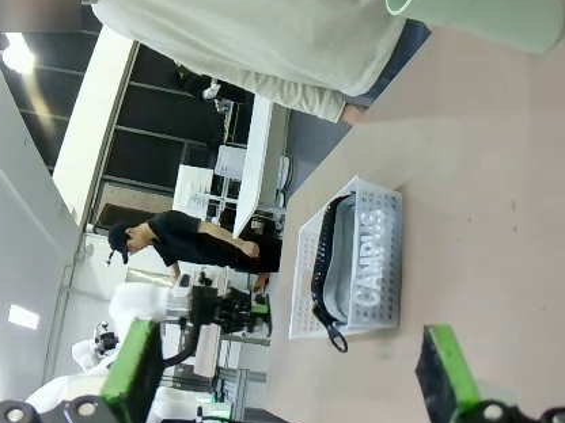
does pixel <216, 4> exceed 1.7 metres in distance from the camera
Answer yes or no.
No.
